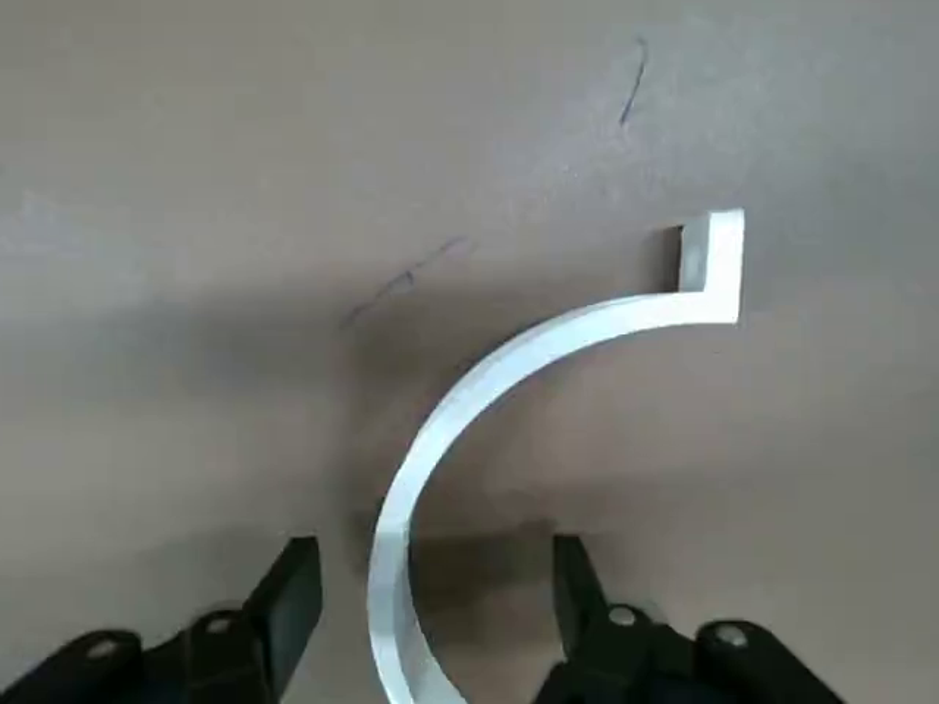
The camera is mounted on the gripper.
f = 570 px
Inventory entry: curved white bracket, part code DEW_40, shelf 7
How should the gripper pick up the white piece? Pinch across its thin curved strip, gently.
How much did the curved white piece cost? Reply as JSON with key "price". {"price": "can't tell from the photo"}
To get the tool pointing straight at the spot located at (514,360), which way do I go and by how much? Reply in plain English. To center the spot located at (514,360) on the tool axis, the gripper moves 1.8 centimetres to the right and 5.7 centimetres up.
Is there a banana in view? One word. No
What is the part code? DEW_40
